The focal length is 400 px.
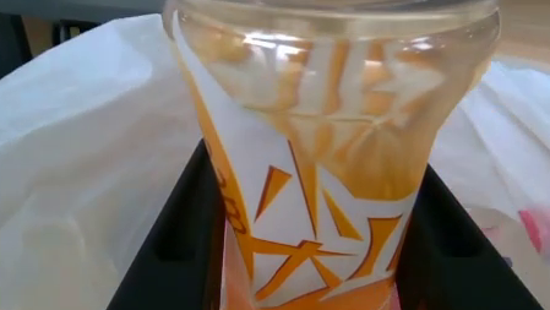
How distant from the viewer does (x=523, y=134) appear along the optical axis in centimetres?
19.4

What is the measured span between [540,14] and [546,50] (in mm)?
34

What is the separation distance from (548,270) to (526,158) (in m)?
0.060

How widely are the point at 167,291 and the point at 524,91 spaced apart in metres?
0.194

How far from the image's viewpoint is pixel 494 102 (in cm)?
19.7

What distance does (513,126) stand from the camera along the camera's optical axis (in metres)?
0.196

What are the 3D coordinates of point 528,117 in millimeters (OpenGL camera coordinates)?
(122, 18, -192)

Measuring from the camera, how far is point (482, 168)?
0.675 ft

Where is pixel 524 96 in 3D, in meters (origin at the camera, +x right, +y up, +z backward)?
(0.120, 0.028, -0.193)

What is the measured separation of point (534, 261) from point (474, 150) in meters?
0.068

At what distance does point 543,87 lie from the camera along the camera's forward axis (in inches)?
7.52

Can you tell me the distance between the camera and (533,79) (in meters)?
0.193

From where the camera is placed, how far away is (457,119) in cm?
20.4

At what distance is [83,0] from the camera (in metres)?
0.372
